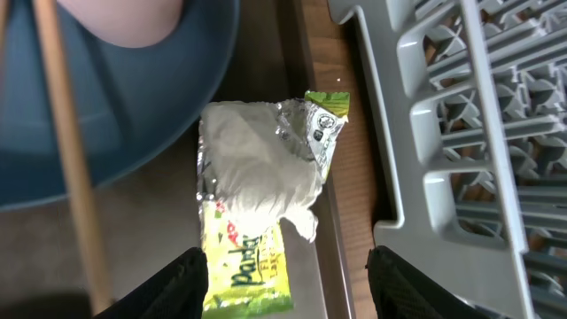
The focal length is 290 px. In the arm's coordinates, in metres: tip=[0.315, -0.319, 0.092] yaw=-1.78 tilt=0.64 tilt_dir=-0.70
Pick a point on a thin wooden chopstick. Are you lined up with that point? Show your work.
Thin wooden chopstick: at (72, 168)
Where the gripper would land if lowered vertically: (244, 233)
Offset right in the picture ~ -0.075 m
Offset up in the picture ~ 0.031 m
Picture right, in the arm's axes = (cos(yaw), sin(yaw)) = (cos(-1.78), sin(-1.78)) = (-0.208, -0.978)
Picture up, in the arm's axes = (-sin(yaw), cos(yaw)) = (0.978, -0.208)
Move = offset right * picture right + offset up * picture up = -0.075 * (-0.208, -0.978) + 0.031 * (0.978, -0.208) = (0.046, 0.067) m
Goal = tip + move = (0.315, -0.319) + (0.046, 0.067) = (0.361, -0.252) m
Length of the move = sqrt(0.046**2 + 0.067**2) = 0.081 m
Lined up (within 0.02 m)? 0.081 >= 0.02, so no
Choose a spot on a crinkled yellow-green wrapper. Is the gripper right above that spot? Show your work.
Crinkled yellow-green wrapper: at (244, 269)
Where the gripper would land if lowered vertically: (244, 233)
Offset right in the picture ~ 0.003 m
Offset up in the picture ~ -0.024 m
Picture right, in the arm's axes = (cos(yaw), sin(yaw)) = (cos(-1.78), sin(-1.78)) = (-0.208, -0.978)
Picture up, in the arm's axes = (-sin(yaw), cos(yaw)) = (0.978, -0.208)
Move = offset right * picture right + offset up * picture up = 0.003 * (-0.208, -0.978) + (-0.024) * (0.978, -0.208) = (-0.024, 0.002) m
Goal = tip + move = (0.315, -0.319) + (-0.024, 0.002) = (0.291, -0.317) m
Length of the move = sqrt((-0.024)**2 + 0.002**2) = 0.024 m
Lined up (within 0.02 m)? 0.024 >= 0.02, so no
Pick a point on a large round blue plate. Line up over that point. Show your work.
Large round blue plate: at (134, 98)
Where the gripper would land if lowered vertically: (244, 233)
Offset right in the picture ~ -0.062 m
Offset up in the picture ~ 0.075 m
Picture right, in the arm's axes = (cos(yaw), sin(yaw)) = (cos(-1.78), sin(-1.78)) = (-0.208, -0.978)
Picture up, in the arm's axes = (-sin(yaw), cos(yaw)) = (0.978, -0.208)
Move = offset right * picture right + offset up * picture up = -0.062 * (-0.208, -0.978) + 0.075 * (0.978, -0.208) = (0.086, 0.045) m
Goal = tip + move = (0.315, -0.319) + (0.086, 0.045) = (0.401, -0.274) m
Length of the move = sqrt(0.086**2 + 0.045**2) = 0.097 m
Lined up before moving (within 0.02 m)? 0.097 >= 0.02, so no
